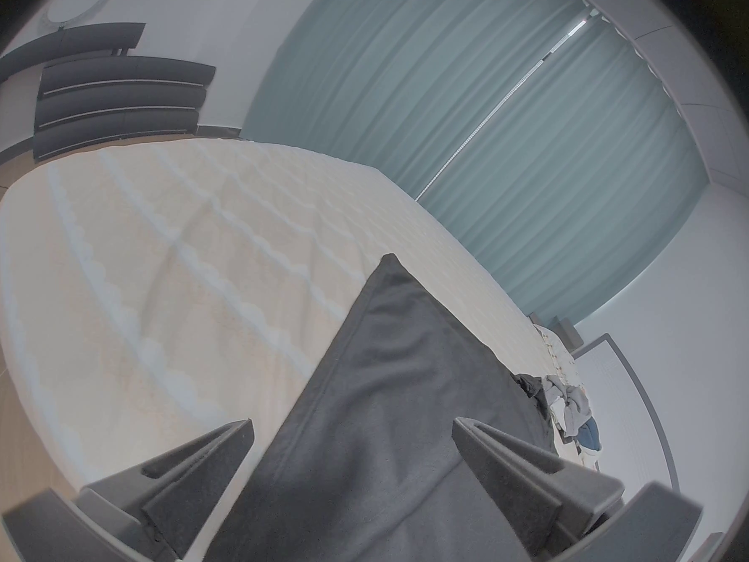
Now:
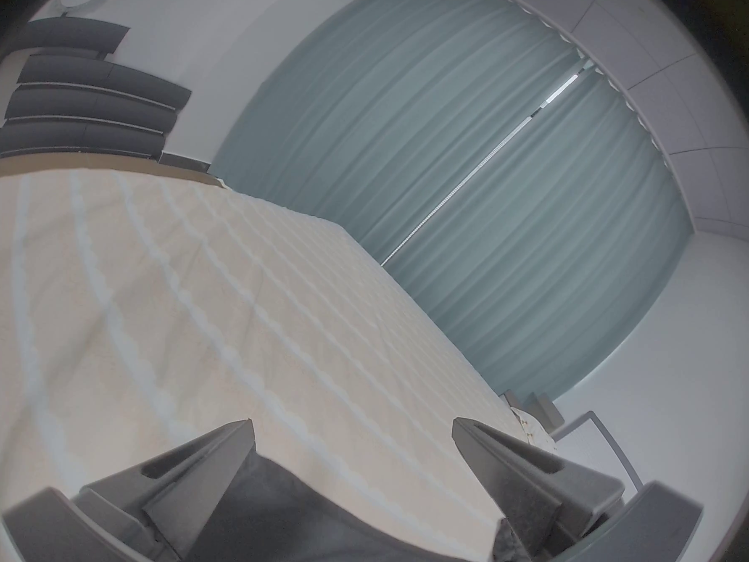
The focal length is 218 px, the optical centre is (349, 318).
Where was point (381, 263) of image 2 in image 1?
[416, 199]
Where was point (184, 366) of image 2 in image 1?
[360, 235]
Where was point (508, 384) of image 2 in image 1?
[532, 307]
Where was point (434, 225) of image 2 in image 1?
[459, 163]
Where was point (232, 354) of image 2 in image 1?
[372, 235]
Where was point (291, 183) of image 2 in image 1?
[323, 134]
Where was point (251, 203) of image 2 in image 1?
[324, 157]
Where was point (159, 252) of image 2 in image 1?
[315, 189]
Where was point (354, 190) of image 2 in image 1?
[384, 136]
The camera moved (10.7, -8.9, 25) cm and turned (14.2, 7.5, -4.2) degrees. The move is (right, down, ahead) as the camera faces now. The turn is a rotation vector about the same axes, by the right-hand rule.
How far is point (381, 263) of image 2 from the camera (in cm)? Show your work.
Same point in image 1: (416, 199)
Lens distortion: too large to triangulate
Depth by eye ≈ 133.0 cm
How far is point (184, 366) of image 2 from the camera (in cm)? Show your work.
Same point in image 1: (360, 235)
Lens distortion: too large to triangulate
Depth by eye ≈ 14.7 cm
